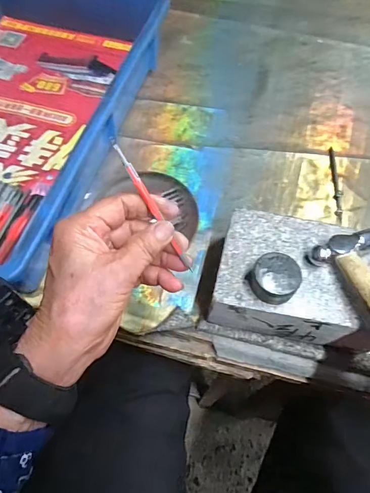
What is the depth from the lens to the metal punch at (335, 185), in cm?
43.0
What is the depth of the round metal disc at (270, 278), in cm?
30.4
